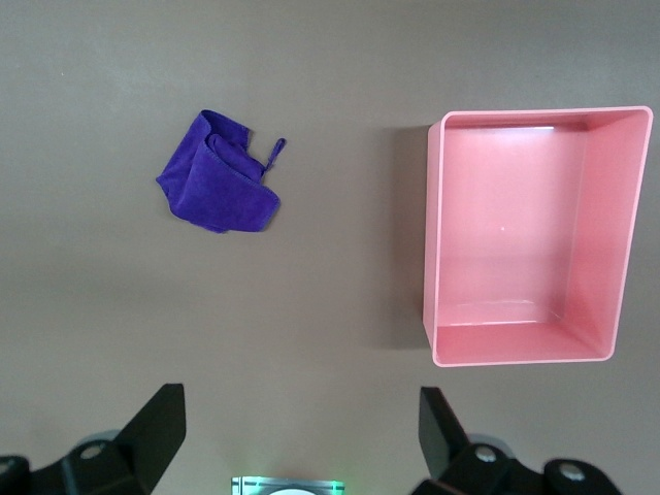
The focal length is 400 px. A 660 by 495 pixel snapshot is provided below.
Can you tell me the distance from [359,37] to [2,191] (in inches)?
21.43

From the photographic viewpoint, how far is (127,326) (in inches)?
24.34

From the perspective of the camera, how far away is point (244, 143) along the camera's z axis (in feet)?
1.80

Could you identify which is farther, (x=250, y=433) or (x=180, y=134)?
(x=250, y=433)

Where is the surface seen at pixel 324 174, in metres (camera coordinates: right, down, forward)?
(-0.012, -0.105, 0.563)

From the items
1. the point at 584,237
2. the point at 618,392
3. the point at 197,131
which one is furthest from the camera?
the point at 618,392

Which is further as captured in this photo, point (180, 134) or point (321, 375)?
point (321, 375)

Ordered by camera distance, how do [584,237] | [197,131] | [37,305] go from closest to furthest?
[197,131] < [584,237] < [37,305]

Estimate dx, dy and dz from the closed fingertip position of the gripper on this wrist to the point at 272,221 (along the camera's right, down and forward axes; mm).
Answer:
(-76, -100, 416)

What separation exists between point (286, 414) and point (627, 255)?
544 mm

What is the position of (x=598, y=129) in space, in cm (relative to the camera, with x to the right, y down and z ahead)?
(35.8, -16.1, 53.2)

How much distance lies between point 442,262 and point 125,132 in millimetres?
488

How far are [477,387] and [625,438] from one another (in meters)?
0.28

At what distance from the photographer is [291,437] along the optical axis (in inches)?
26.45

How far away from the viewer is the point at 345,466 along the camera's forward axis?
0.69 m

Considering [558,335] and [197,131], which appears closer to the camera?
[197,131]

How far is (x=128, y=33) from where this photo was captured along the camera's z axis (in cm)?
51.5

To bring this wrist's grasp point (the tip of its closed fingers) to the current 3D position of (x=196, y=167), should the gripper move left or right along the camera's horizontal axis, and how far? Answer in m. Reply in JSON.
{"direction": "left", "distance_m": 0.165}

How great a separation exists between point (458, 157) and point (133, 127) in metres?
0.45

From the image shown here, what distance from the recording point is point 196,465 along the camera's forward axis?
2.246 feet

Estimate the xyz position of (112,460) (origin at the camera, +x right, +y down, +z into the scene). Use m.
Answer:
(-0.057, 0.055, 0.103)

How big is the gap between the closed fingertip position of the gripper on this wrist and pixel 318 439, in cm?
57.4

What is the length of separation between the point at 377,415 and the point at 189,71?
593mm

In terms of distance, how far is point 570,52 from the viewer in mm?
524

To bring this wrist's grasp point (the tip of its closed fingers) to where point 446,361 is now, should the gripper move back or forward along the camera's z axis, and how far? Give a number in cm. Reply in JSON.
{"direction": "forward", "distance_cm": 36.6}

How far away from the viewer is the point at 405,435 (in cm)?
67.2

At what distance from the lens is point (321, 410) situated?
25.95 inches
